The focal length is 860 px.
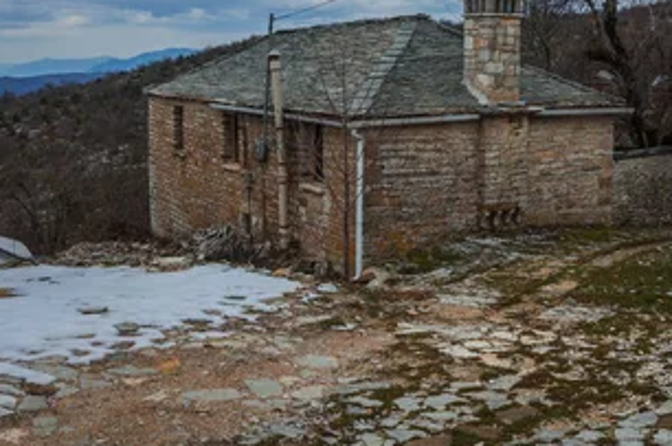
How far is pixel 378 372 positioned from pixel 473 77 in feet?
30.0

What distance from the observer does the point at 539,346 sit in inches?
271

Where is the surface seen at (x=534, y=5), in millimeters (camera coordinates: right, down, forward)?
(6209, -6815, 26142)

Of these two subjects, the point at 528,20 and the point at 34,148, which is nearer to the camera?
the point at 528,20

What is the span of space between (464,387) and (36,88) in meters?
48.3

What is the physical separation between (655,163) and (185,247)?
34.5ft

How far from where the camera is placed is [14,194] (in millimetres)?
26068

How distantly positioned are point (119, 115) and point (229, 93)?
2342 cm

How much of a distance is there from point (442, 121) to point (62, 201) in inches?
579

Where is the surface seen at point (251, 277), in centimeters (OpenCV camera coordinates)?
(-87, 57, 936)

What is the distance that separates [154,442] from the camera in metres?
4.87

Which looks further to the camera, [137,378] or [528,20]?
[528,20]

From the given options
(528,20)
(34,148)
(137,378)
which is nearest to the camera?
(137,378)

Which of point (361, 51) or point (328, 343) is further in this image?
point (361, 51)

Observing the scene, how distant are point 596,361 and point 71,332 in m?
4.05

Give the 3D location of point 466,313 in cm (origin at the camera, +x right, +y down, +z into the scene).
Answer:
(126, 86, 824)

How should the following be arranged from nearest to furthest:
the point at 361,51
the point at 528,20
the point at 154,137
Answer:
the point at 361,51
the point at 154,137
the point at 528,20

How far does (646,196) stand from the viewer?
18.4 meters

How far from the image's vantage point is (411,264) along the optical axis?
1247 centimetres

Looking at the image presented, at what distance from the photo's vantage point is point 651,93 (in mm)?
21652

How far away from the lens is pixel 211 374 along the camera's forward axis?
239 inches

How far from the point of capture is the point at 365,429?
5076 mm

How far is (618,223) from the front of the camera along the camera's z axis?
17.1 meters
